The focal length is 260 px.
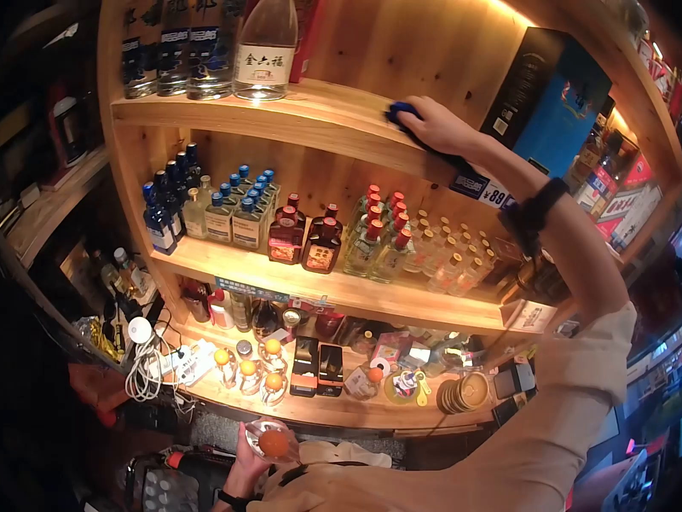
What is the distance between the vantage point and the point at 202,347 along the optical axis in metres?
0.691

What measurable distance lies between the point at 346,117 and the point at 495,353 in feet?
3.339

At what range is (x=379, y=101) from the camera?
0.424m

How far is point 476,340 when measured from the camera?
0.988 meters

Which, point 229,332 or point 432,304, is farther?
point 229,332

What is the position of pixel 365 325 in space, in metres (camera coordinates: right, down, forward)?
(0.077, 0.215, 0.787)

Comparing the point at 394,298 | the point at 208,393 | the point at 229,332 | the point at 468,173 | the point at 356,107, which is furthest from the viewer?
the point at 229,332

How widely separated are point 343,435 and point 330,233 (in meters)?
1.457

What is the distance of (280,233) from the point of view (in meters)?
0.525

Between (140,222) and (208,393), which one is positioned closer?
(140,222)

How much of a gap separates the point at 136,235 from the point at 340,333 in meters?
0.684

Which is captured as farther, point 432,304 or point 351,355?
point 351,355

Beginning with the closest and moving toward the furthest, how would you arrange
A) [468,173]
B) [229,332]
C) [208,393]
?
[468,173], [208,393], [229,332]

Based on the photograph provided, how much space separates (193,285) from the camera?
0.734m

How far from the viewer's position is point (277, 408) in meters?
0.692

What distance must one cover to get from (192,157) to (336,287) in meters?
0.487

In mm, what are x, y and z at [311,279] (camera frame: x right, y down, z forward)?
(-69, 56, 611)

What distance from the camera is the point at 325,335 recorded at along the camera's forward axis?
895mm

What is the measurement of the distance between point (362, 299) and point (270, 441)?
0.355 metres

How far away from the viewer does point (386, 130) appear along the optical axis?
12.44 inches

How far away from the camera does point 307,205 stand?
702 mm

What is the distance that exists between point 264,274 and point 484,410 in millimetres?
995

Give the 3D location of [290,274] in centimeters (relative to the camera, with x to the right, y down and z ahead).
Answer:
(-11.7, 4.2, 59.4)
